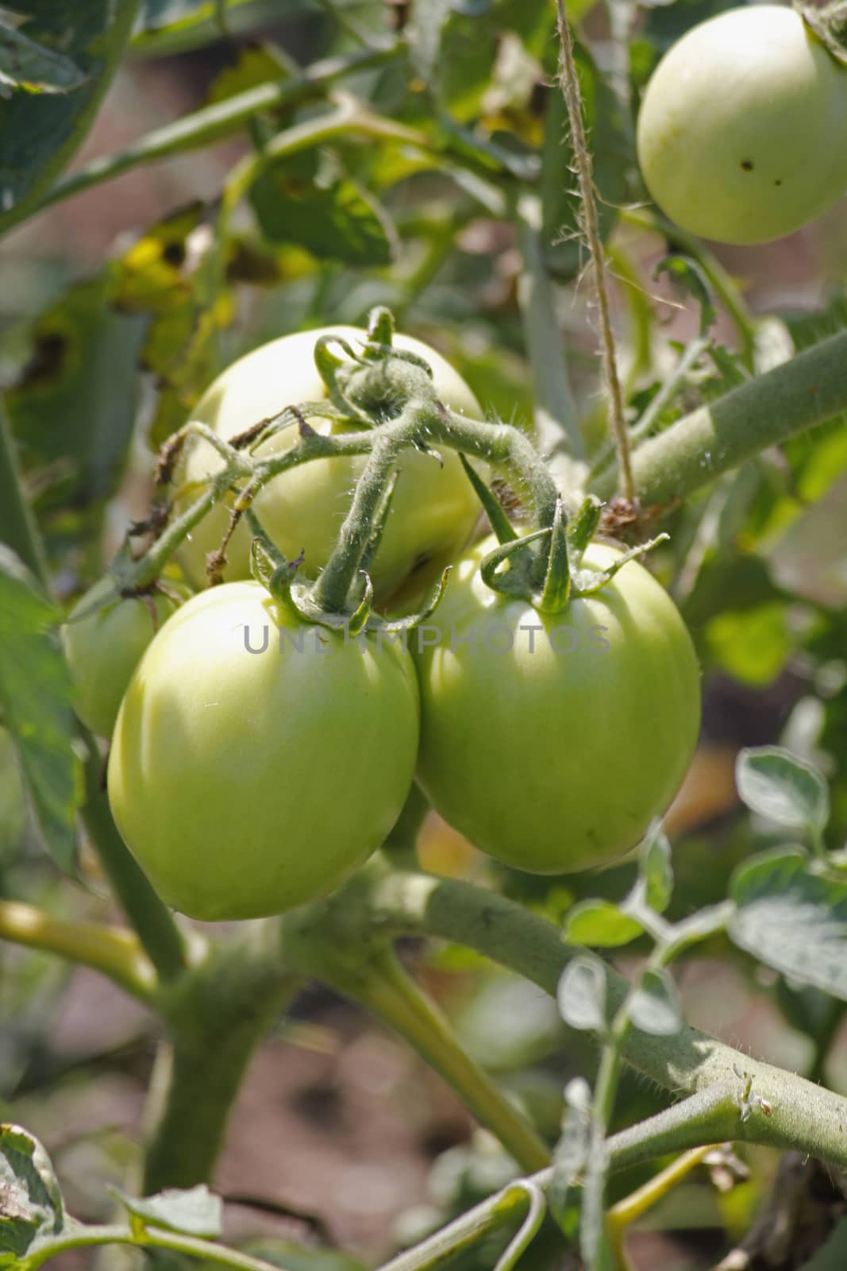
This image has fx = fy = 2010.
depth from camera for the tomato cluster

35 cm.

From this vantage point, how far off is the green stem at column 216, row 122?

49 cm.

Let me know the depth of the green tomato at column 260, row 754.

34 cm.

Let me check the distance from the tomato cluster at column 375, row 702 to the green tomato at column 260, row 754.

2 cm.

The green stem at column 216, row 122 and the point at column 409, row 1003: distance?

22 cm.

The point at column 409, row 1003 and the point at column 11, row 650: which of them is farther from the lens?

The point at column 409, row 1003.

What's the z-distance of the unripe tomato on vine at column 556, row 715 from the camera?

35 cm.

